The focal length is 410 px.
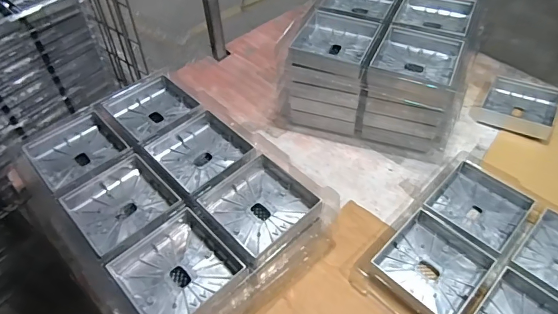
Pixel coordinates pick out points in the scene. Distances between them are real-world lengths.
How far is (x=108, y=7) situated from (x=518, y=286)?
113.3 centimetres

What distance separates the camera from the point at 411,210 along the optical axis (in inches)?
27.30

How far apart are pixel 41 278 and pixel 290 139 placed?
88.6 centimetres

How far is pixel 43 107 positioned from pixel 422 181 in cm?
104.2

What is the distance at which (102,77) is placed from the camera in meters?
1.284

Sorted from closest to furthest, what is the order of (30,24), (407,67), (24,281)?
1. (407,67)
2. (30,24)
3. (24,281)

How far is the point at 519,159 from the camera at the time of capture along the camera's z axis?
81.3cm

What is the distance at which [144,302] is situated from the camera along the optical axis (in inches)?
21.44

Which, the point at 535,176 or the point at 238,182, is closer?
the point at 238,182

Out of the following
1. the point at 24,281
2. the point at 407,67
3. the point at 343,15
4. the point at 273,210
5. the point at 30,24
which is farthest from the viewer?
the point at 24,281

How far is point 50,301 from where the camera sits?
1230 millimetres

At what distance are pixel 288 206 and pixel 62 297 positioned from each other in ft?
3.165

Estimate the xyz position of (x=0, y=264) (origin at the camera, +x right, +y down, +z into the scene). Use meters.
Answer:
(-0.724, 0.279, 1.069)

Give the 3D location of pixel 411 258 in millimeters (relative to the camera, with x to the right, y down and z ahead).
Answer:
(211, 161, 655)

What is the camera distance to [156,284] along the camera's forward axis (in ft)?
1.843

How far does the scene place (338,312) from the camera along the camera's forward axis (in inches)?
23.83

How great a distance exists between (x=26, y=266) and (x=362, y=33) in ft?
3.648

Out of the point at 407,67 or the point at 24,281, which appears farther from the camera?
the point at 24,281

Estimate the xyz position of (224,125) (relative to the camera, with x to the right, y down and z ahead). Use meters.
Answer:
(-0.097, -0.057, 0.740)

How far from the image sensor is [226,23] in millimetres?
2763

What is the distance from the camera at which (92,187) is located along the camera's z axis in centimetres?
66.0

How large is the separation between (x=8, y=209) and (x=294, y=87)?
0.763 metres

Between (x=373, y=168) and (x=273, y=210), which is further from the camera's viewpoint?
(x=373, y=168)
